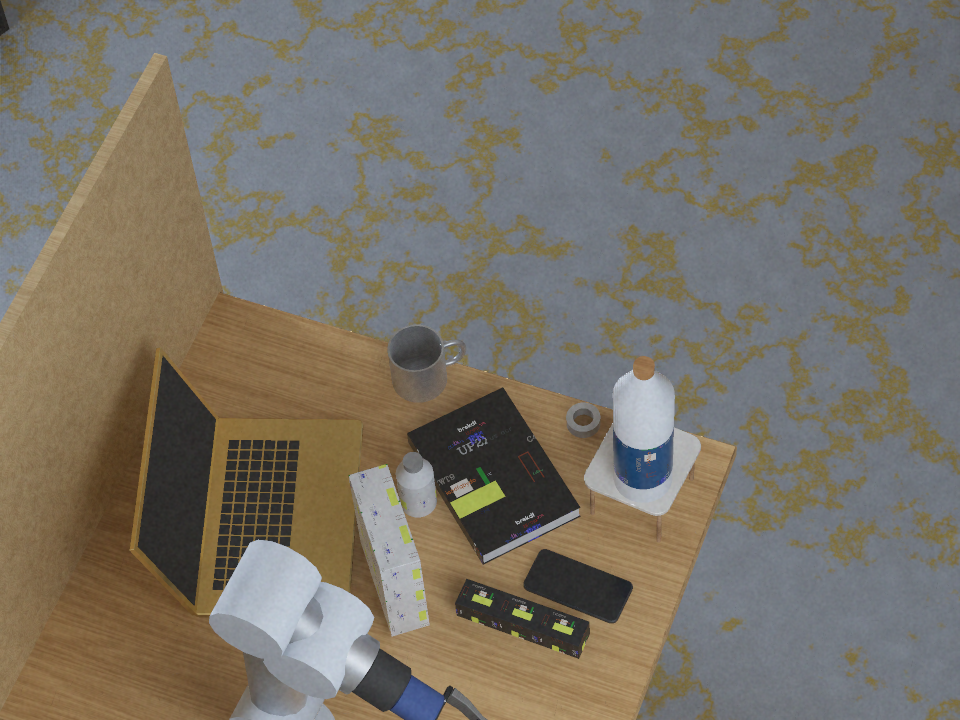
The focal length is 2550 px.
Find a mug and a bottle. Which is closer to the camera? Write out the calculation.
Mug: pixel (420, 362), depth ≈ 405.4 cm
Bottle: pixel (643, 432), depth ≈ 360.9 cm
Comparison: 360.9 < 405.4
Answer: bottle
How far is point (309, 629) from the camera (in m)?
3.298
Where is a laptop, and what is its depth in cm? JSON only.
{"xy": [238, 491], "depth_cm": 393.3}
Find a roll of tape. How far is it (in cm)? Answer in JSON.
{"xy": [583, 411], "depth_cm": 398.3}
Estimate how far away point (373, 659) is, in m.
3.332
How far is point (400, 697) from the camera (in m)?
3.351
